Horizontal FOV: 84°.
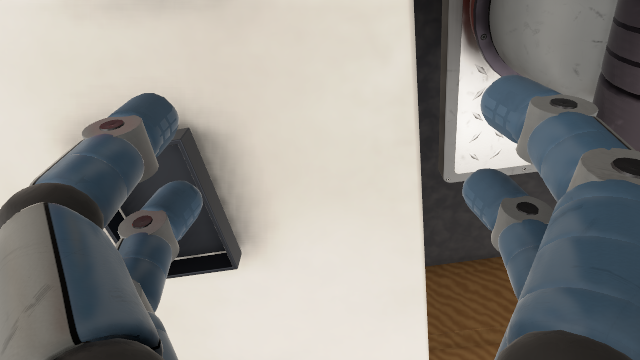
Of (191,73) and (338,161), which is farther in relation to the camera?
(338,161)

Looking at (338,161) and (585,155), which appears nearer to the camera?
(585,155)

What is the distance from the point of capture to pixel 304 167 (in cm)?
31.3

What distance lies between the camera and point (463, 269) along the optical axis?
139.8 cm

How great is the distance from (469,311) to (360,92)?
1.199 m

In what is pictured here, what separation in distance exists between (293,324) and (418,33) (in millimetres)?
840

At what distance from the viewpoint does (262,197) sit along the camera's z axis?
330 millimetres

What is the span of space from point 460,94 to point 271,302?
325mm

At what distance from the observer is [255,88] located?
27.5 cm

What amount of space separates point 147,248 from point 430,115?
1.080 m

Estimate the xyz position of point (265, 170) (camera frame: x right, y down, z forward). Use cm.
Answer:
(-4.8, -0.8, 31.5)

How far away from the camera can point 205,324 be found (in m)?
0.431

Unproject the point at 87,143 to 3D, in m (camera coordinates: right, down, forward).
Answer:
(-0.061, -0.009, 0.093)

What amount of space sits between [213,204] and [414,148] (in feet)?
0.581

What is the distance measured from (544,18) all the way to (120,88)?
33.2 centimetres

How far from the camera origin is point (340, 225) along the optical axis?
348 millimetres

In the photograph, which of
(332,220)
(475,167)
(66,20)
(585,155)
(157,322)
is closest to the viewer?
(585,155)

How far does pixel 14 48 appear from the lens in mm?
259

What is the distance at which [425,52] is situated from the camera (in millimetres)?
995

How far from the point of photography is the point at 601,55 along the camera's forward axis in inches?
10.02

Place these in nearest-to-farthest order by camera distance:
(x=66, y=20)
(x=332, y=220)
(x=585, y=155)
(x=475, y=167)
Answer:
(x=585, y=155) → (x=66, y=20) → (x=332, y=220) → (x=475, y=167)

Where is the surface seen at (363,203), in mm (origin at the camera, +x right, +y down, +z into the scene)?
(41, 22, 334)

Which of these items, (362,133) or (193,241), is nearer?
(362,133)
